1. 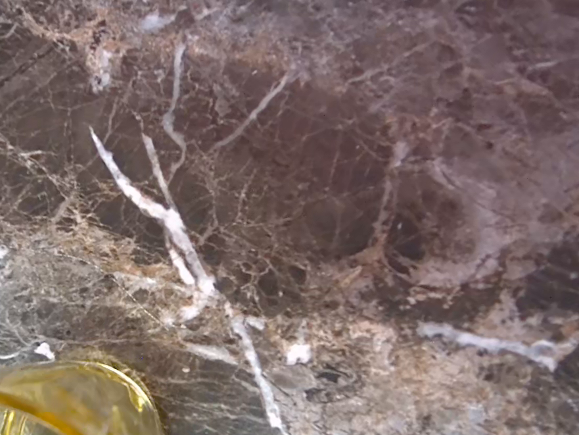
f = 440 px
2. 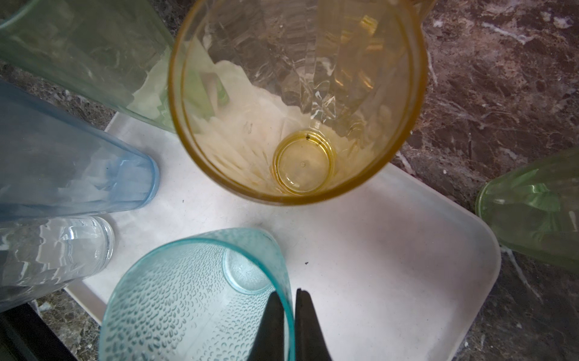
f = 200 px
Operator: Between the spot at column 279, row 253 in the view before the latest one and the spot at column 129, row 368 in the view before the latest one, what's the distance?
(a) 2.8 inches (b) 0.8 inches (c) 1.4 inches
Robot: a
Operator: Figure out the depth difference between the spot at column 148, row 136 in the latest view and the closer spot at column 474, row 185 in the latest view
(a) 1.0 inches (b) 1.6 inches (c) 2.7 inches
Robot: b
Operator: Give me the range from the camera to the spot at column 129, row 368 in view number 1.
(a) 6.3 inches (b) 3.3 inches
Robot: a
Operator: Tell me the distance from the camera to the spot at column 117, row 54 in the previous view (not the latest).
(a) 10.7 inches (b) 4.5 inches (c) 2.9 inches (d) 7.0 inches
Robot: d
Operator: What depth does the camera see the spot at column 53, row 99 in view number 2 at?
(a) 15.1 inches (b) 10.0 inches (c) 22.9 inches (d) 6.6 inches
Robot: b
